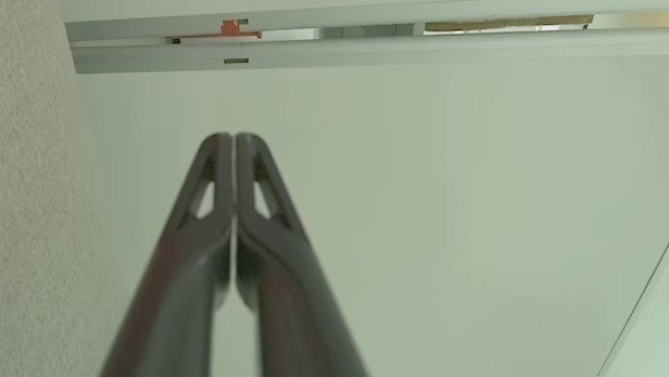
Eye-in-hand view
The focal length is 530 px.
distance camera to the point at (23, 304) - 284 mm
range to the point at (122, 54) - 697 mm
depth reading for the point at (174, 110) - 759 mm
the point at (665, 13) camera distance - 799 mm
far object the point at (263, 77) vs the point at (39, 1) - The point at (263, 77)
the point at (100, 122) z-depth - 749 mm
